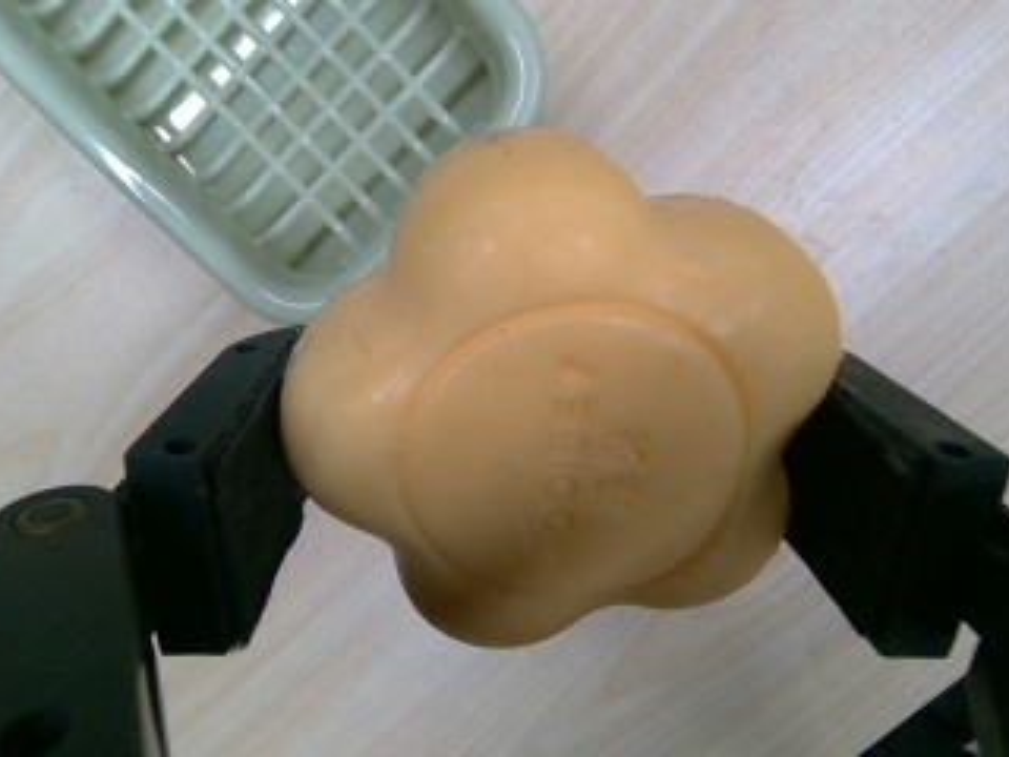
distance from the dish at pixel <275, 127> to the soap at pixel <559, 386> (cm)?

13.0

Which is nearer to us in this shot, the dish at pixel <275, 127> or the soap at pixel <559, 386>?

soap

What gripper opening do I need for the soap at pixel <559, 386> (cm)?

6.5

